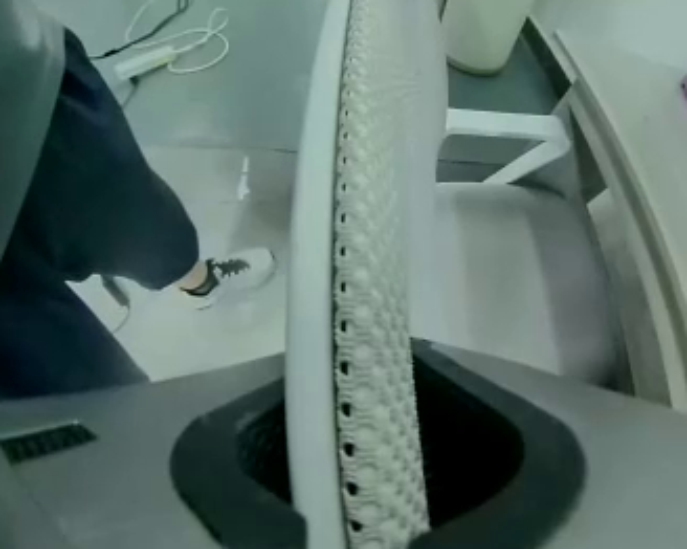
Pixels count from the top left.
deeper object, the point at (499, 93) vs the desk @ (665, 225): the point at (499, 93)
